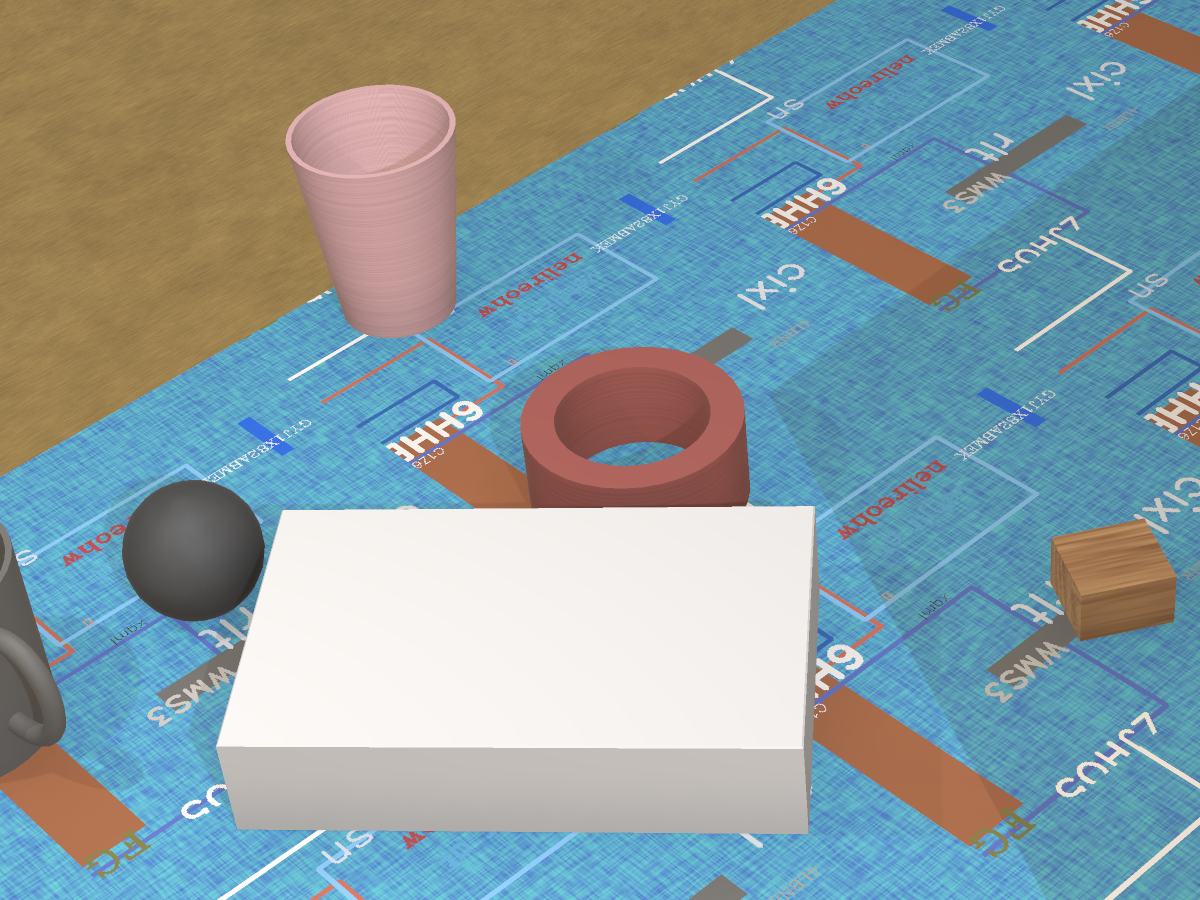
* **the cup at [383, 213] or the box at [530, 672] in front:** The box
* **the ball at [193, 550] distance from viewpoint:** 122 centimeters
* **the spot at [410, 232] vs the spot at [316, 283] nearer:** The spot at [410, 232]
* **nearer item, the spot at [716, 862] vs the spot at [643, 366]:** The spot at [716, 862]
* **estimated depth of the spot at [771, 763]:** 110 centimeters
